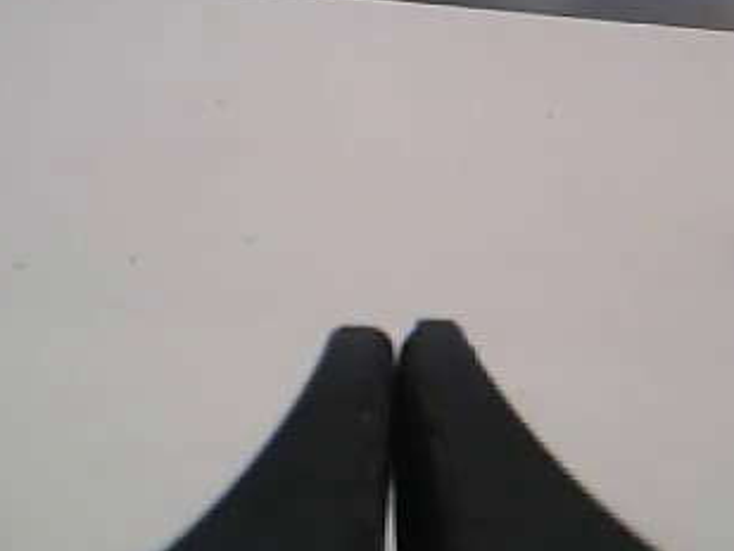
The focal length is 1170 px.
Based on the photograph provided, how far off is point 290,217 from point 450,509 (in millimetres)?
419

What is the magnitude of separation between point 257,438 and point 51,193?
0.558 feet

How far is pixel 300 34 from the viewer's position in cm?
64.8

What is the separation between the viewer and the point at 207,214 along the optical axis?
0.49 metres

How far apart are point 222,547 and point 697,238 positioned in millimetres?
455

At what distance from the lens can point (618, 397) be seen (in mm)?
420

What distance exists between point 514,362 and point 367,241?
0.09m

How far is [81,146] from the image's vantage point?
0.53m

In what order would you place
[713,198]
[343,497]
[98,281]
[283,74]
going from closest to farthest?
[343,497] < [98,281] < [713,198] < [283,74]

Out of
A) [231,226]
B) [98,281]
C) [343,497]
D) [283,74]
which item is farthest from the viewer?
[283,74]

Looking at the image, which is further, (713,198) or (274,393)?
(713,198)

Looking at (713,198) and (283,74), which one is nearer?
(713,198)

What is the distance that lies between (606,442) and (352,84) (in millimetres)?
268

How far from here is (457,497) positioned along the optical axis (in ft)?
0.28

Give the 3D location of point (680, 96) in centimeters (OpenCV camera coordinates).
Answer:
(16.7, -9.5, 61.4)

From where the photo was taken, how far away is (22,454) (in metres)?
0.38

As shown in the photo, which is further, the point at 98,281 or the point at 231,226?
the point at 231,226

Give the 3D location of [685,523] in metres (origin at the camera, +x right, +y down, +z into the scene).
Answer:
(0.099, 0.076, 0.376)

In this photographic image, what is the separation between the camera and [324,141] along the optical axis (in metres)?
0.55

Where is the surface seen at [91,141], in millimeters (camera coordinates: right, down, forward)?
(-127, -62, 539)

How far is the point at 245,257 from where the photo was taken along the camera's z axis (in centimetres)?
47.4

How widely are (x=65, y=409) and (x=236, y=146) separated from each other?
18.1 cm

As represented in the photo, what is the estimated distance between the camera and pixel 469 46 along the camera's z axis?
647mm
